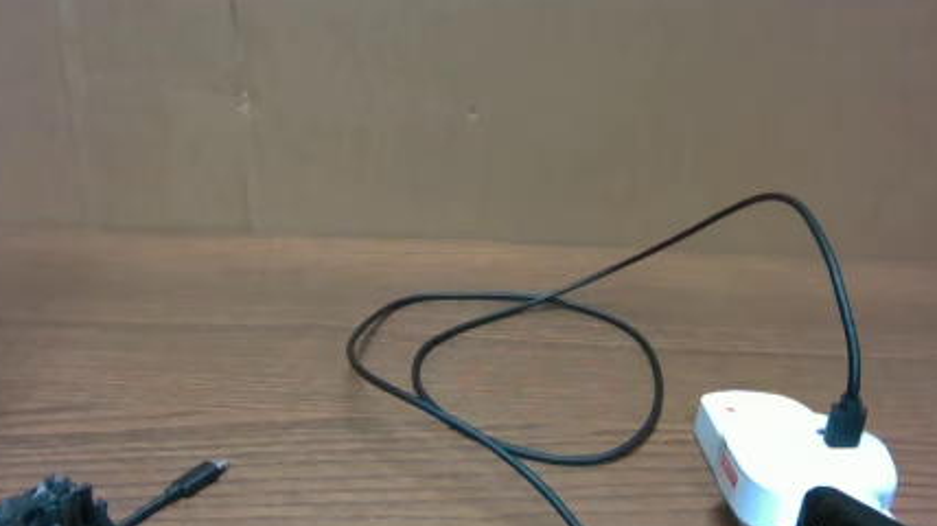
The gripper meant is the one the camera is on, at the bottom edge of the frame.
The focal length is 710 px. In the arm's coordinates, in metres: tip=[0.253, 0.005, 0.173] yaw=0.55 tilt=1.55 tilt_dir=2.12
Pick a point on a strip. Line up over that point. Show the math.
Strip: pixel (769, 465)
Spot straight below the gripper: below the picture
Gap right in the picture ≈ 0.139 m
Gap up in the picture ≈ 0.166 m
Picture right, in the arm's axes = (cos(yaw), sin(yaw)) = (cos(0.55), sin(0.55)) = (0.853, 0.523)
Picture up, in the arm's axes = (-sin(yaw), cos(yaw)) = (-0.523, 0.853)
Move = gap right * picture right + gap up * picture up = 0.139 * (0.853, 0.523) + 0.166 * (-0.523, 0.853) = (0.032, 0.214) m
New position = tip + move = (0.253, 0.005) + (0.032, 0.214) = (0.285, 0.219) m
Length of the move = sqrt(0.032^2 + 0.214^2) = 0.216 m
Already lined up (within 0.02 m)? 0.216 >= 0.02, so no
